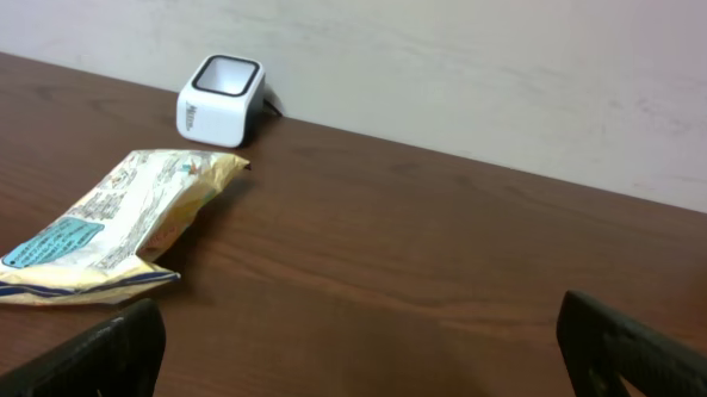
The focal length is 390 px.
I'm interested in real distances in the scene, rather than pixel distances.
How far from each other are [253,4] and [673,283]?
0.638m

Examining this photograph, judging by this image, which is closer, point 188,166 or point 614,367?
point 614,367

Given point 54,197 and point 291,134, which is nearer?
point 54,197

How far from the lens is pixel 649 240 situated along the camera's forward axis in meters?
0.501

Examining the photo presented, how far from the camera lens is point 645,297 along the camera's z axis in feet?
1.308

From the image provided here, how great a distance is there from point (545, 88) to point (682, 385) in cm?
56.8

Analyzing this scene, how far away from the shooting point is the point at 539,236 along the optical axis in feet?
1.512

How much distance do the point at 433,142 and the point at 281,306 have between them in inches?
15.67

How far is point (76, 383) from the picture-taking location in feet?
0.216

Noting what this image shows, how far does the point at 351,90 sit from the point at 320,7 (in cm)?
12.3

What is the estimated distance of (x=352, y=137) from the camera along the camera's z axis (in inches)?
23.76

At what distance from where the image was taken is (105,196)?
1.074ft

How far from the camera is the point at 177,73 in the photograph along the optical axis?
0.619 metres

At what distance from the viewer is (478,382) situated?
280mm

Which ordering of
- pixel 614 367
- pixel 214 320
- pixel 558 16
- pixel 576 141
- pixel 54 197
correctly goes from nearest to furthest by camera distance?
pixel 614 367
pixel 214 320
pixel 54 197
pixel 558 16
pixel 576 141

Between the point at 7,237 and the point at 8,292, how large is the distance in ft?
0.349

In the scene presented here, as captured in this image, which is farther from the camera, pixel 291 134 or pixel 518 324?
pixel 291 134

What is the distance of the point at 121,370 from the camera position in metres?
0.077

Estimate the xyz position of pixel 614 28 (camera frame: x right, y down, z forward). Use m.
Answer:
(0.343, -0.224, 0.499)

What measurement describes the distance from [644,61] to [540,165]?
189 mm

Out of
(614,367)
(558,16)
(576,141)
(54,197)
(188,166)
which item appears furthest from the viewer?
(576,141)

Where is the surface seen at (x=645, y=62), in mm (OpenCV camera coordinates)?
(394, -184, 513)

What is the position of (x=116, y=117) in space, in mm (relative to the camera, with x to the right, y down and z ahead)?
(-323, -110, 521)
